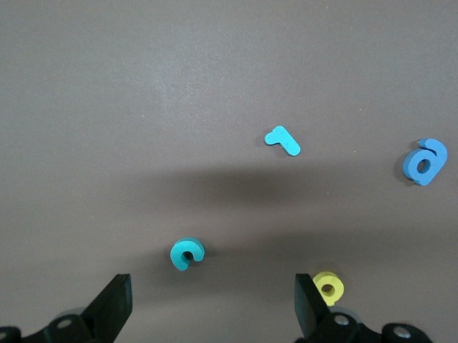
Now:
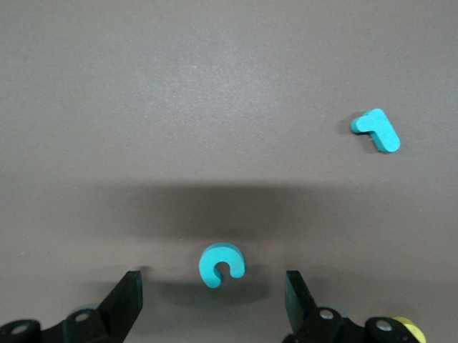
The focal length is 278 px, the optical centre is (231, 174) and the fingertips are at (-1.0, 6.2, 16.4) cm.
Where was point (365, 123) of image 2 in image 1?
[272, 138]
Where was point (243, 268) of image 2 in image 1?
[202, 254]
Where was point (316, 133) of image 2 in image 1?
[240, 148]
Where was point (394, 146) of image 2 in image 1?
[296, 150]
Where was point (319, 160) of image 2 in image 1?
[247, 164]
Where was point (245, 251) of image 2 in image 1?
[203, 241]
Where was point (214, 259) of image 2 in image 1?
[181, 250]
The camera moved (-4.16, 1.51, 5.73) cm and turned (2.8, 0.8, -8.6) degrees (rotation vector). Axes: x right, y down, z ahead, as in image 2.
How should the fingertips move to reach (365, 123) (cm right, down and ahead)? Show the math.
Same point in image 1: (272, 138)
Lens distortion: small
Without the rotation = (272, 138) rotated by (-2.8, -0.8, 8.6) degrees = (272, 158)
Shift in x = 272 − 365 = -93 px
Pixels from centre = 272 − 231 = 41 px
Depth = (focal length × move right − pixels from centre × move ahead) / shift = (278 × (-4.16) − 41 × 5.73) / (-93) = (-1156.48 − 234.93) / (-93) = -1391.41 / (-93) = 15.0 cm
Right of the camera = (x − centre x) × depth / focal length = (365 − 231) × 15.0 / 278 = 7.2 cm
Down from the camera = (y − centre y) × depth / focal length = (123 − 174) × 15.0 / 278 = -2.8 cm
Offset = (right, down, depth) − fingertips = (7.2, -2.8, 15.0) − (-1.0, 6.2, 16.4) = (8.2, -9.0, -1.4) cm
Would the fingertips close on that exact spot? no
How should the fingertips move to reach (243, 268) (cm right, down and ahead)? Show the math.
Same point in image 1: (202, 254)
Lens distortion: small
Without the rotation = (202, 254) rotated by (-2.8, -0.8, 8.6) degrees = (185, 263)
Shift in x = 185 − 243 = -58 px
Pixels from centre = 185 − 231 = -46 px
Depth = (focal length × move right − pixels from centre × move ahead) / shift = (278 × (-4.16) − (-46) × 5.73) / (-58) = (-1156.48 − (-263.58)) / (-58) = -892.9 / (-58) = 15.4 cm
Right of the camera = (x − centre x) × depth / focal length = (243 − 231) × 15.4 / 278 = 0.7 cm
Down from the camera = (y − centre y) × depth / focal length = (268 − 174) × 15.4 / 278 = 5.2 cm
Offset = (right, down, depth) − fingertips = (0.7, 5.2, 15.4) − (-1.0, 6.2, 16.4) = (1.7, -1.0, -1.0) cm
Would the fingertips close on that exact spot? maybe
